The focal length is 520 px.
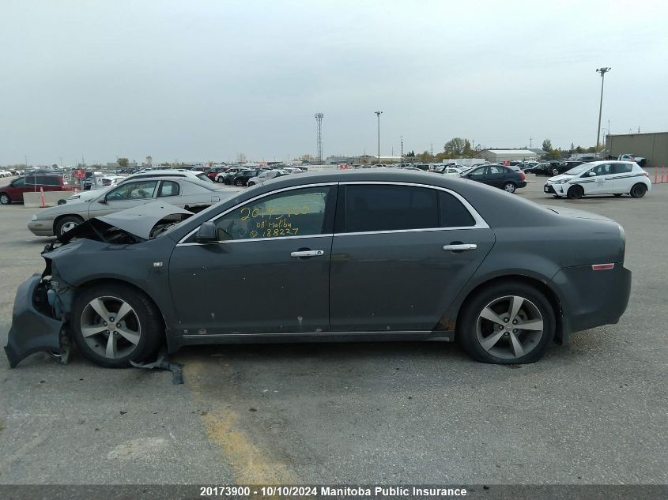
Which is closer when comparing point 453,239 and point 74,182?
point 453,239

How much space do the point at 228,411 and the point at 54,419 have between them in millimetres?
1158

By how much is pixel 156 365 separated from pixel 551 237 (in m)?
3.37

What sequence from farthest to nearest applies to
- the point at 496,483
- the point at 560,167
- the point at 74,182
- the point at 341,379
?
the point at 560,167 → the point at 74,182 → the point at 341,379 → the point at 496,483

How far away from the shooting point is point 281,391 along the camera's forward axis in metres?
3.90

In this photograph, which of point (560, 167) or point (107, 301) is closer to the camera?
point (107, 301)

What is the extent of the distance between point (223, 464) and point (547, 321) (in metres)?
2.74

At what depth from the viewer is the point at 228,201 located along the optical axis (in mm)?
4352

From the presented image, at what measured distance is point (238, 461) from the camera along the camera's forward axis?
9.89 feet

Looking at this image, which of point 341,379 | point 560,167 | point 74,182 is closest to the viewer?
point 341,379

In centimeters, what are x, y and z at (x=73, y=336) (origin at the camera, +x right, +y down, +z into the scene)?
(-217, 72, 433)

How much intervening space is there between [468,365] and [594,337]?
4.90 ft

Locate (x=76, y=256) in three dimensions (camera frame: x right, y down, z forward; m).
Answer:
(-2.09, 0.05, 4.22)

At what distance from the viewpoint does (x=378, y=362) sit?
4.38 metres

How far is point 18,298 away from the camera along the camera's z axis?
442 cm

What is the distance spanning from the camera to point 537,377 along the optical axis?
407 centimetres

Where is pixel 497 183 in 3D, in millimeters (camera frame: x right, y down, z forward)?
(8524, -3459, 27078)

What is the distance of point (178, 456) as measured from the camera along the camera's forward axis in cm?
306

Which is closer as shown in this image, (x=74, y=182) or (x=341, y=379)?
(x=341, y=379)

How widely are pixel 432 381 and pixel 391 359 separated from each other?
0.52 m

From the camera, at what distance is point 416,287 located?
4.11 meters

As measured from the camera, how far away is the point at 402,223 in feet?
13.8

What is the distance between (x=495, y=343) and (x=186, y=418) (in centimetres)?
247
